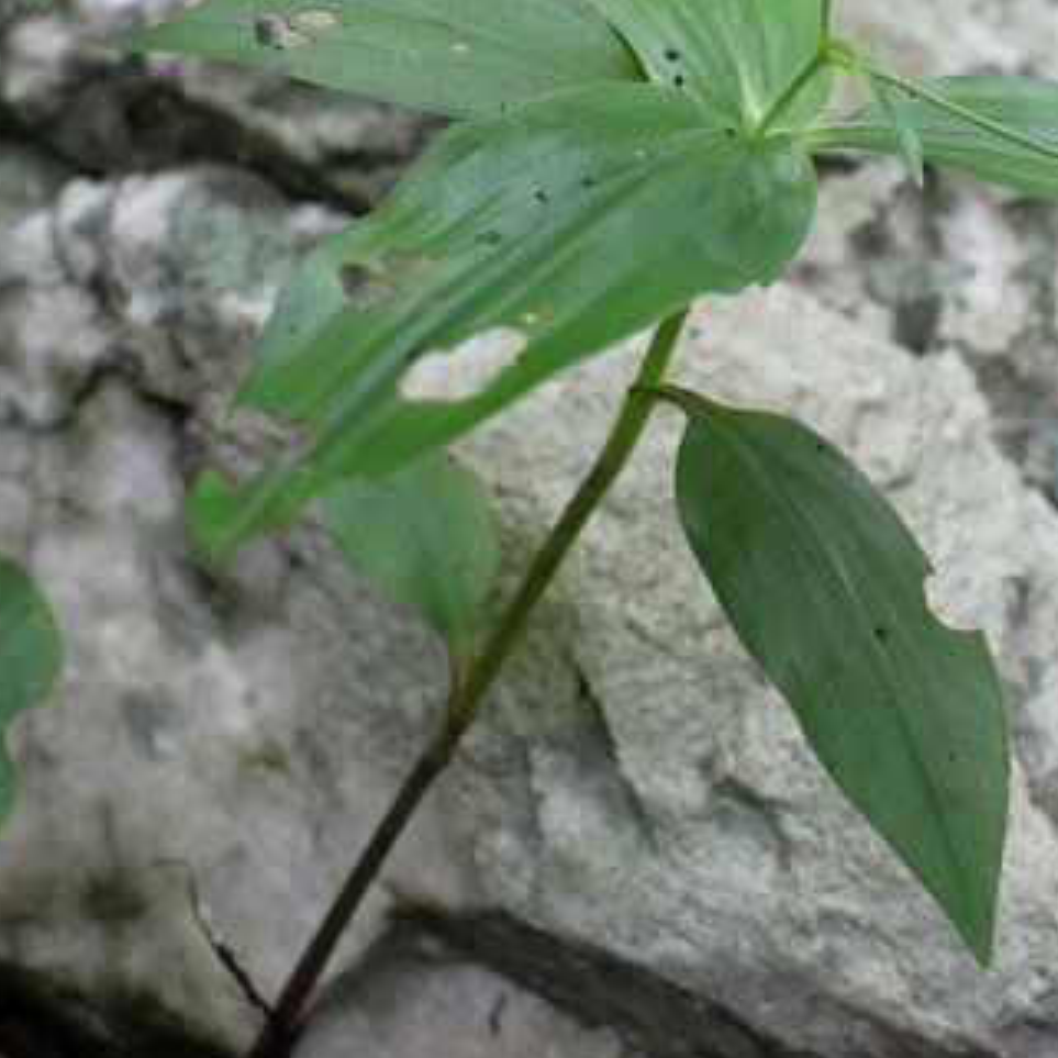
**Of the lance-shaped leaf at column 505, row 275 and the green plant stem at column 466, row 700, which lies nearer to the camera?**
Looks like the lance-shaped leaf.

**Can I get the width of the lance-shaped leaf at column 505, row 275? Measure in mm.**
32 mm or so.

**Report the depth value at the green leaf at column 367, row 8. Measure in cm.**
Depth: 38.5 cm.

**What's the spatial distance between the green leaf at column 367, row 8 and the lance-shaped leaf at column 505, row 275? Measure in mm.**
Best guess: 68 mm.

